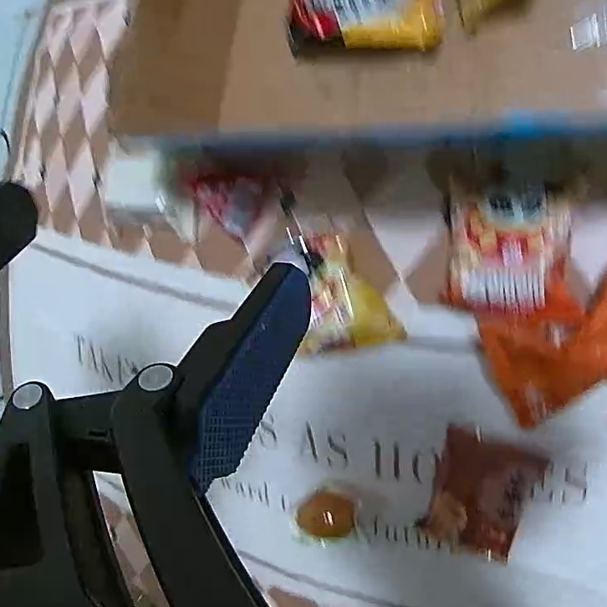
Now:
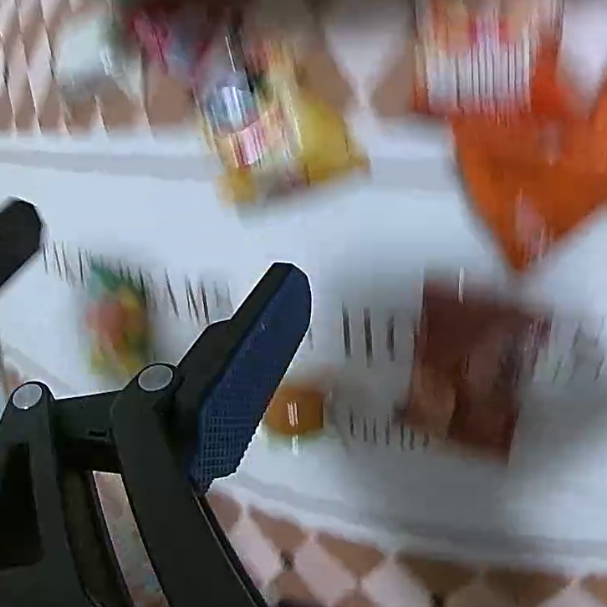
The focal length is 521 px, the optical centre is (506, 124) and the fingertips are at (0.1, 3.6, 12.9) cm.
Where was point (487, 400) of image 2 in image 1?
[494, 521]
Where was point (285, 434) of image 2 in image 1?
[317, 535]
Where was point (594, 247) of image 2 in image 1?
[585, 412]
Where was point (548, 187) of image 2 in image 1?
[552, 366]
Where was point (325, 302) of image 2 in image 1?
[362, 435]
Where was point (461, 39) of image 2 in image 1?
[488, 248]
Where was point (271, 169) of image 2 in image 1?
[324, 331]
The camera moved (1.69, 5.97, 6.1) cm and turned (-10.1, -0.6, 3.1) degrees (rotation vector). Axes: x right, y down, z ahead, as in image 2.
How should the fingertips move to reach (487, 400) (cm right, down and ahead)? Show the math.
In image 1: (494, 521)
Lens distortion: too large to triangulate
Depth ≈ 24.7 cm
Right of the camera ≈ -1.0 cm
Down from the camera ≈ 14.5 cm
From the fingertips = (right, down, depth) - fingertips = (-1.0, 14.5, 24.7) - (0.1, 3.6, 12.9) = (-1.1, 10.9, 11.8) cm
Between the fingers? no
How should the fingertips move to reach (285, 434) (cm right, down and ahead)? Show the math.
In image 1: (317, 535)
Lens distortion: too large to triangulate
Depth ≈ 25.7 cm
Right of the camera ≈ -13.6 cm
Down from the camera ≈ 19.0 cm
From the fingertips = (right, down, depth) - fingertips = (-13.6, 19.0, 25.7) - (0.1, 3.6, 12.9) = (-13.7, 15.4, 12.8) cm
Between the fingers? no
